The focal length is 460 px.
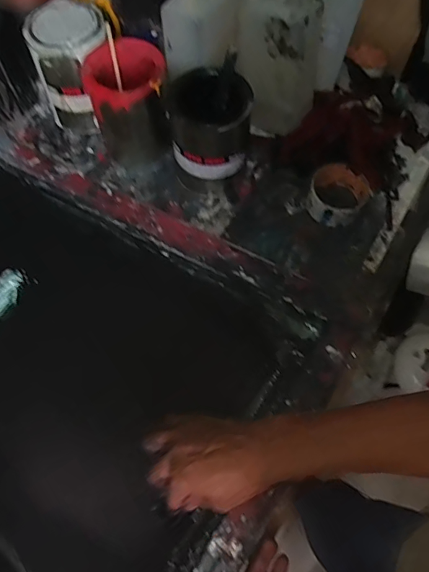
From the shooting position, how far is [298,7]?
540 mm

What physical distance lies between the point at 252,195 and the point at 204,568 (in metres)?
0.471

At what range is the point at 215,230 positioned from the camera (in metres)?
0.647

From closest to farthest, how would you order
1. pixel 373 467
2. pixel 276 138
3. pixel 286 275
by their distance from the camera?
pixel 373 467 < pixel 286 275 < pixel 276 138

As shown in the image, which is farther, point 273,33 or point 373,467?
point 273,33

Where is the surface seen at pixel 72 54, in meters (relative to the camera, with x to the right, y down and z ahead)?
(-0.186, -0.302, 0.597)

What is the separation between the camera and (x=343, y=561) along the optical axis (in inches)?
27.04

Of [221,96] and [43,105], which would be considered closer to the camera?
[221,96]

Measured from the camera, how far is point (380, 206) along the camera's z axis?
0.659 meters

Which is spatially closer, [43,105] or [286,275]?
[286,275]

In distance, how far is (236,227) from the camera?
649 mm

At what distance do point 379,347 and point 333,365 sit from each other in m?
0.259

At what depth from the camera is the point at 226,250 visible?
559 mm

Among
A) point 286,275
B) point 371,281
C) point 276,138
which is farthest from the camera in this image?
point 276,138

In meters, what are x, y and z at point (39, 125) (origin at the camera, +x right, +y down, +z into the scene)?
(-0.277, -0.255, 0.725)

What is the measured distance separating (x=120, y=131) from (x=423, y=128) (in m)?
0.456

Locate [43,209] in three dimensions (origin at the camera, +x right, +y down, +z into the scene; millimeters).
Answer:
(-240, -107, 640)

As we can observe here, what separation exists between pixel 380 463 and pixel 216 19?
0.554 metres

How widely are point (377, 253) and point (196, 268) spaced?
257 mm

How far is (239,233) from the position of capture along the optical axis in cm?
64.4

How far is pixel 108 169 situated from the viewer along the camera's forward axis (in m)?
0.687

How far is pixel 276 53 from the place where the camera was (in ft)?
1.926

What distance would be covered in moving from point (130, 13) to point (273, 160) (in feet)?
0.945
